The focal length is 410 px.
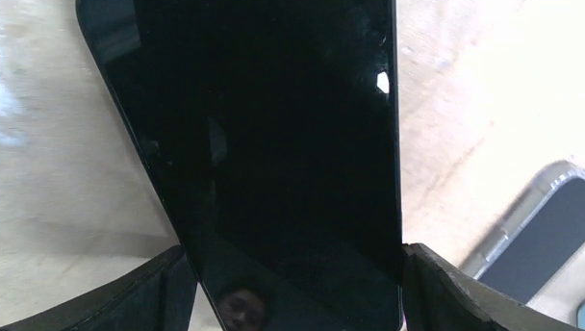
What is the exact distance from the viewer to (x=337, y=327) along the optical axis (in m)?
0.155

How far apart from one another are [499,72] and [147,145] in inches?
4.86

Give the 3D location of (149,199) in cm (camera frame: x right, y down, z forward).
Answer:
(-4.5, 1.1, 13.4)

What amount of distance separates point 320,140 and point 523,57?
0.292 feet

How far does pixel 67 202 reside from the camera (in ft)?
0.415

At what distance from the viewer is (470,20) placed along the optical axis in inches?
5.19

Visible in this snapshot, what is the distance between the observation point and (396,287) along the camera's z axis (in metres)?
0.147

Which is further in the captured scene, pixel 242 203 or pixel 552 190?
pixel 552 190

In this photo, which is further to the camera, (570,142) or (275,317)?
(570,142)

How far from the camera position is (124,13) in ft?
0.320

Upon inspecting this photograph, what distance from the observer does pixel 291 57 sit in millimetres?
105

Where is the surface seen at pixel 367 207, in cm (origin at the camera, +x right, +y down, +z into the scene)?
(2.4, 1.3, 12.9)

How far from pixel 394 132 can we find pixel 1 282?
131 millimetres

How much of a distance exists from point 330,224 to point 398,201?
23mm

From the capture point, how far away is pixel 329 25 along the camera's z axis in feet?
0.333

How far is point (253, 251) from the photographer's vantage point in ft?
0.443

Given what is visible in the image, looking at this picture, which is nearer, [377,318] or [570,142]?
[377,318]

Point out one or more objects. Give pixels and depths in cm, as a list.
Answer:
- black phone (260,140): 11.5 cm
- phone case (548,237): 20.8 cm
